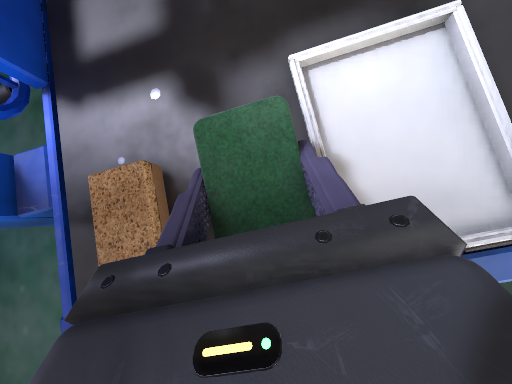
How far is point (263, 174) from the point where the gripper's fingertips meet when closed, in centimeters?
2.9

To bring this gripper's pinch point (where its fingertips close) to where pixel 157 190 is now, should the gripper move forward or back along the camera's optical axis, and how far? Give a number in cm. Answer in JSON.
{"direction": "forward", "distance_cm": 4.9}

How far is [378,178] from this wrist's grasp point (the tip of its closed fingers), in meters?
0.115

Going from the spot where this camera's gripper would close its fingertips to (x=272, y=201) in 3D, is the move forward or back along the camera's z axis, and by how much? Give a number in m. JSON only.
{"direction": "back", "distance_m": 0.029}

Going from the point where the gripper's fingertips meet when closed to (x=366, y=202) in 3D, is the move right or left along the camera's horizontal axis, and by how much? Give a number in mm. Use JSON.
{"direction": "right", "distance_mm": 100}

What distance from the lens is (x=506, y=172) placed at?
0.536 feet

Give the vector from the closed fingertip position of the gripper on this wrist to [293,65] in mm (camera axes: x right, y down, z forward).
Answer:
(38, -99, 39)

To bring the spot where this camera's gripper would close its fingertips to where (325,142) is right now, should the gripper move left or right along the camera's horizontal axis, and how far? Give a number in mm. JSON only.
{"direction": "right", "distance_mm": 68}

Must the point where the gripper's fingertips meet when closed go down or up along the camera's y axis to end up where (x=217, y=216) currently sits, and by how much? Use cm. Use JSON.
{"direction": "down", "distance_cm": 3.4}

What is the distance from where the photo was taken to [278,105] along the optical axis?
12.8cm

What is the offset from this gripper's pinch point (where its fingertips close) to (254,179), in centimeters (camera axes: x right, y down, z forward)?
(0.2, 1.2, -2.6)

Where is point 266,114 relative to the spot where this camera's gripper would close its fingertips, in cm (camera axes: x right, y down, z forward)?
(0.9, -2.9, -2.3)

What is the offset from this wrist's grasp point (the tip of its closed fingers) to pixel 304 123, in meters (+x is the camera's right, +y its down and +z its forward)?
(0.050, -0.048, 0.048)

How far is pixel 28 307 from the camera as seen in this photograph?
3.395ft

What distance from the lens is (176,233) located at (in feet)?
0.319

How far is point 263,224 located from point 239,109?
75 mm

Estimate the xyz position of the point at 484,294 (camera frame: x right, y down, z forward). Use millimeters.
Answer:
(43, 19, 38)

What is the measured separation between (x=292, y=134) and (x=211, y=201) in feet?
0.213

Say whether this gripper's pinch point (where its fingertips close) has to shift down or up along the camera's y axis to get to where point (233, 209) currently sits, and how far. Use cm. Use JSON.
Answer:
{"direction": "down", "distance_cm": 3.0}

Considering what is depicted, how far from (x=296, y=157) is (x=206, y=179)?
0.190 feet
